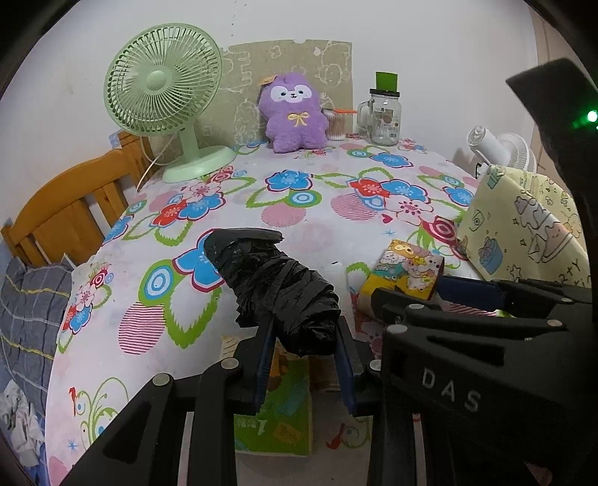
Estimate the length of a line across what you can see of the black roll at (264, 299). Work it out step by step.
Physical size ≈ 5.6 cm
Edges: (238, 325), (301, 263)
Size in pixels = √((301 − 238)² + (325 − 263)²) = 88 px
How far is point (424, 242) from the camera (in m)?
0.218
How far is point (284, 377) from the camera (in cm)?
11.1
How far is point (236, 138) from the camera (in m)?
0.523
